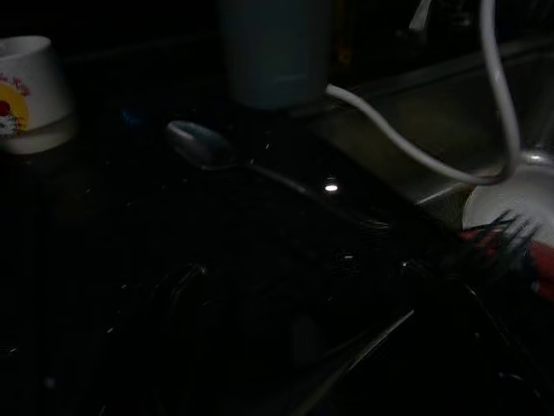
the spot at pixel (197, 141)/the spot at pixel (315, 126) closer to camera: the spot at pixel (197, 141)
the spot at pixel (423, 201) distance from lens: 51 cm
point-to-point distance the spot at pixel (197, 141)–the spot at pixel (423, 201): 36 cm
